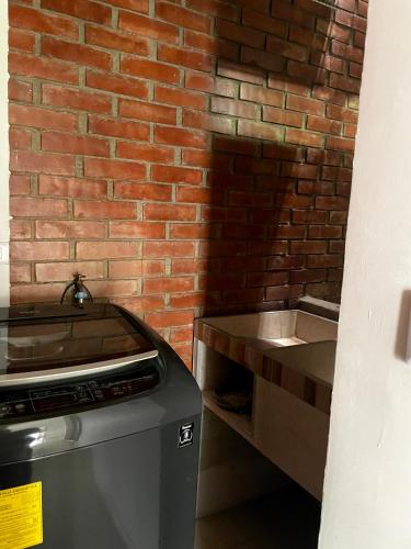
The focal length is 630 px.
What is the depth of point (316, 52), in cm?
252.6
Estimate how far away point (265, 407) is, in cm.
205.0
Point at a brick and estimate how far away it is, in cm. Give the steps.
Pixel: (76, 53)
Edges: (42, 44), (111, 63)
Size in the image = sqrt((111 - 42)**2 + (63 - 44)**2) = 72 px
Actual size ~ 22.6 cm
Depth = focal length * actual size / size in the image = 630 * 22.6 / 72 = 197.8 cm
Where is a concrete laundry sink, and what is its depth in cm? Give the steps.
Pixel: (277, 384)
Edges: (240, 316), (321, 494)
Size in the image = sqrt((321 - 240)**2 + (494 - 316)**2) = 196 px
Actual size ~ 64.4 cm
Depth = focal length * actual size / size in the image = 630 * 64.4 / 196 = 207.0 cm
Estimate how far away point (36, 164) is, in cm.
198.0
